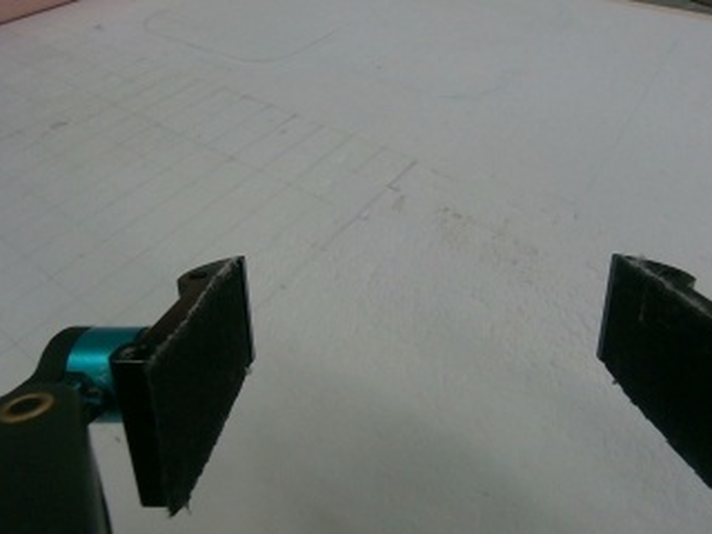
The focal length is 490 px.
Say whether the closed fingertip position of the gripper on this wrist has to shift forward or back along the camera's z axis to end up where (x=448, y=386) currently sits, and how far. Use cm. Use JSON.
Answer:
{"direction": "forward", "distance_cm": 3.9}

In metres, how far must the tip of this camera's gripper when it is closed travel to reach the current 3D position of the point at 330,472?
0.059

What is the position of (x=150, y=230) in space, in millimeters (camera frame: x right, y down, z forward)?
(-87, -16, 209)

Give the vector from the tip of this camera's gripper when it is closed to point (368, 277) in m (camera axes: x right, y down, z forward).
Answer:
(-0.009, -0.003, 0.071)

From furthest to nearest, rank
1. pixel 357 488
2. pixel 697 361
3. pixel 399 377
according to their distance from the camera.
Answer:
pixel 399 377 > pixel 357 488 > pixel 697 361

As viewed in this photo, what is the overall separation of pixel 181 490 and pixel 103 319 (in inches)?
4.95

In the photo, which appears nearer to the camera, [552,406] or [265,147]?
[552,406]

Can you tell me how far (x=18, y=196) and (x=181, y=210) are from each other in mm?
81

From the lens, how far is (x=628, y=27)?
330mm

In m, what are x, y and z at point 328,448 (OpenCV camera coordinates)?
(-0.008, 0.052, 0.140)

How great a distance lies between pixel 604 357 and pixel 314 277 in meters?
0.111

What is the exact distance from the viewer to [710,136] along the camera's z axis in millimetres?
236

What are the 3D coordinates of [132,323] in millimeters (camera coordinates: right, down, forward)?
(-79, 20, 174)

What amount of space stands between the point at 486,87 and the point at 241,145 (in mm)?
144

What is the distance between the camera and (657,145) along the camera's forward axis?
232 millimetres

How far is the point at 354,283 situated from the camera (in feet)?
0.595

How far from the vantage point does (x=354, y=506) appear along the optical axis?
0.128m

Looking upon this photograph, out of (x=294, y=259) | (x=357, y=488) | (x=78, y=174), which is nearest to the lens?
(x=357, y=488)

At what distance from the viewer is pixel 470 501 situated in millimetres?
127

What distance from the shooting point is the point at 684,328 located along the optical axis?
0.242 ft

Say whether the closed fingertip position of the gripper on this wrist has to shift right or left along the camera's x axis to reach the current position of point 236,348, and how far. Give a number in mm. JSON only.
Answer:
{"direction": "left", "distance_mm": 36}

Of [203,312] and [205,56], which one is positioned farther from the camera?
[205,56]

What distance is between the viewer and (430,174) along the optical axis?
22.5 centimetres

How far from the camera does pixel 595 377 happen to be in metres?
0.150

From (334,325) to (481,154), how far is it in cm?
12.1

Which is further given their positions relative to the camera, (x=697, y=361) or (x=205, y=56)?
(x=205, y=56)

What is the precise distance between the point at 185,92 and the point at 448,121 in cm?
15.8
